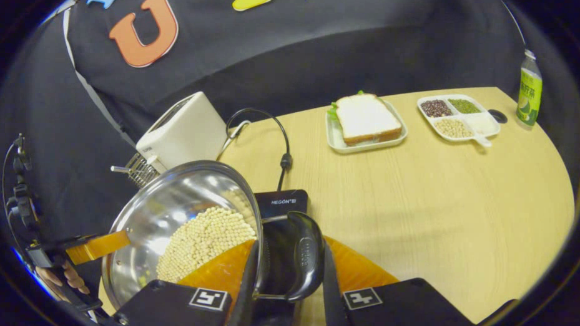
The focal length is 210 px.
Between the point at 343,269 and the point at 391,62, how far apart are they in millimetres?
603

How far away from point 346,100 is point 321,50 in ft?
0.687

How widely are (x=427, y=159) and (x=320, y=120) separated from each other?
26.2cm

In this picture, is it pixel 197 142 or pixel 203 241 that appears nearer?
pixel 203 241

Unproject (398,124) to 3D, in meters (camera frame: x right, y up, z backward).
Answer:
(0.187, 0.074, -0.308)

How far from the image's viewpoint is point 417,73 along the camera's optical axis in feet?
1.545

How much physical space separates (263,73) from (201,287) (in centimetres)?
58.0

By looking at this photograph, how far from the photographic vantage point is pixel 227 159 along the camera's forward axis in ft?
1.539

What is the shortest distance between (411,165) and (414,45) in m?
0.445

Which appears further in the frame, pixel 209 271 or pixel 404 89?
pixel 404 89

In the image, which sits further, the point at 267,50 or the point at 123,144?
the point at 123,144

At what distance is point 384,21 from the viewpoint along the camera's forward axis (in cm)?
36.9

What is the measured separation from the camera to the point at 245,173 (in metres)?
0.408

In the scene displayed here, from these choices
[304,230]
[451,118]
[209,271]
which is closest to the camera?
[209,271]

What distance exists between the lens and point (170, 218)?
0.250 meters

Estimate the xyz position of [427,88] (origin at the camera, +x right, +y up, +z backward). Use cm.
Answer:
(44.7, 27.4, -50.1)

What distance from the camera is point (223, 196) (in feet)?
0.768

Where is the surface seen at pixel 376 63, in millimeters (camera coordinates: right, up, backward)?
(250, 324, -474)

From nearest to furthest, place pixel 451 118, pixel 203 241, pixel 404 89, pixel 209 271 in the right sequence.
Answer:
pixel 209 271 < pixel 203 241 < pixel 451 118 < pixel 404 89

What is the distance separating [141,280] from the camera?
17.4 centimetres

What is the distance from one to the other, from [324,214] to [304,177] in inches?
3.63

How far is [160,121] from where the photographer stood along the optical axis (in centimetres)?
41.6

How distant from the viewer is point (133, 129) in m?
0.693
